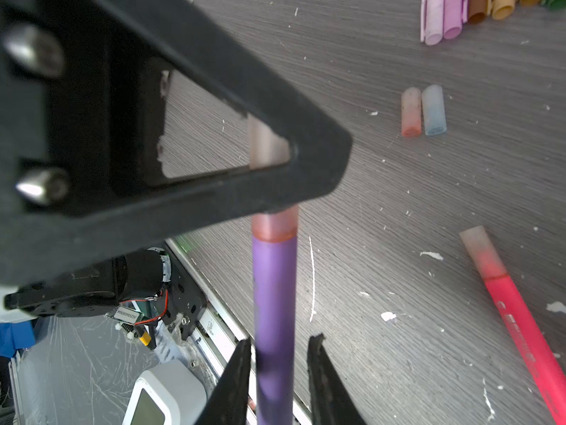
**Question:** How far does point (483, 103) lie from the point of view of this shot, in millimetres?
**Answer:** It's about 195 millimetres away.

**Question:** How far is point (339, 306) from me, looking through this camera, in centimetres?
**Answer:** 22.8 centimetres or so.

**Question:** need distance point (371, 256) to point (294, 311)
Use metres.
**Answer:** Straight line: 0.162 metres.

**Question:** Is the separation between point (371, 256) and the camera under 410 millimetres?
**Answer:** yes

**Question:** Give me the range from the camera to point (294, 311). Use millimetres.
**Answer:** It's roughly 79 millimetres from the lens.

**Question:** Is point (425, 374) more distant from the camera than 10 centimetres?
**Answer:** yes

